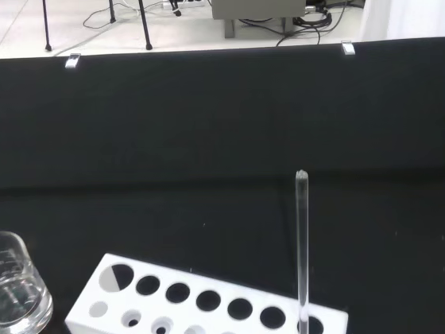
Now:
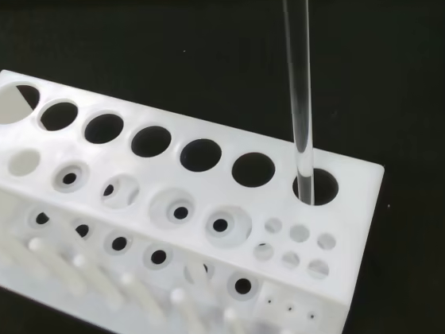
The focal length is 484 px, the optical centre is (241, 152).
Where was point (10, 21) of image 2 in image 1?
[75, 201]
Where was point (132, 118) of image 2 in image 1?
[195, 285]
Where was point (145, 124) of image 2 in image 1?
[203, 289]
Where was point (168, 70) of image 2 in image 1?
[195, 238]
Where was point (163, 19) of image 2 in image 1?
[188, 199]
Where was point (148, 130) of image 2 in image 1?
[205, 292]
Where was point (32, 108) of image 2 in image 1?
[118, 276]
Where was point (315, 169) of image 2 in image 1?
[309, 317]
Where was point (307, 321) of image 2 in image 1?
out of view
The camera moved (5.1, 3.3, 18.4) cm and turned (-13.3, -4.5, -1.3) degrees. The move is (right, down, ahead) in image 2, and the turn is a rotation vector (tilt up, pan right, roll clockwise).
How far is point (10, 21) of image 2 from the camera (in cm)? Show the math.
Match in image 1: (75, 201)
Lens distortion: small
Without the rotation = (75, 201) rotated by (13.3, 4.5, 1.3) degrees = (116, 85)
Parallax in x = 116 - 10 = 106 px
Pixels from centre = 116 - 241 = -125 px
Depth = (focal length × move right - pixels from centre × move ahead) / parallax = (484 × 5.1 - (-125) × 18.4) / 106 = (2468.4 - (-2300)) / 106 = 4768.4 / 106 = 45.0 cm
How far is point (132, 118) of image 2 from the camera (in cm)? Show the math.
Match in image 1: (195, 285)
Lens distortion: small
Without the rotation = (195, 285) rotated by (13.3, 4.5, 1.3) degrees = (233, 168)
Parallax in x = 233 - 132 = 101 px
Pixels from centre = 233 - 241 = -8 px
Depth = (focal length × move right - pixels from centre × move ahead) / parallax = (484 × 5.1 - (-8) × 18.4) / 101 = (2468.4 - (-147.2)) / 101 = 2615.6 / 101 = 25.9 cm
